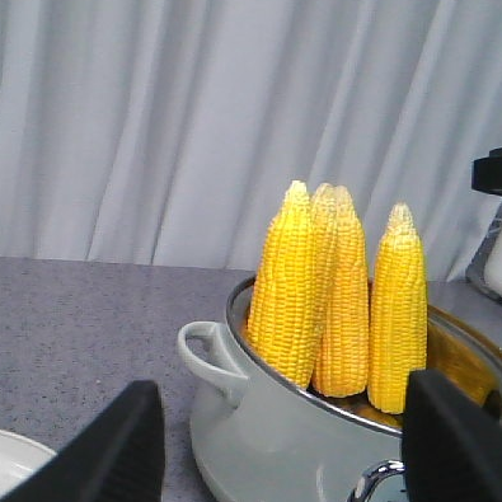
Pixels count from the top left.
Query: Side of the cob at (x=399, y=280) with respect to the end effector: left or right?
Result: The cob at (x=399, y=280)? right.
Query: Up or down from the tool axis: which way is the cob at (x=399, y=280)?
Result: Shift down.
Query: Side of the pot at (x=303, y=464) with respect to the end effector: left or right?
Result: The pot at (x=303, y=464)? right.
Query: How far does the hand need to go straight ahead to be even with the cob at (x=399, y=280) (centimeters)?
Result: That'd be 38.9 centimeters.
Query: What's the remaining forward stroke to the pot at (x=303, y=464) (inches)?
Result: Approximately 8.6 inches.
